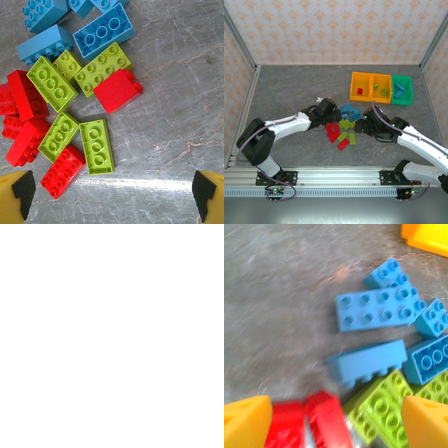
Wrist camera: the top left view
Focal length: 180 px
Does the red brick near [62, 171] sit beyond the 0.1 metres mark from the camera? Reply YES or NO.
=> YES
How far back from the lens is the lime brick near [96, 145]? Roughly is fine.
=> 0.22 metres
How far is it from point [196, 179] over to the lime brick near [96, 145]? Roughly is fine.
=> 0.15 metres
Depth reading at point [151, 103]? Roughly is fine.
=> 0.21 metres
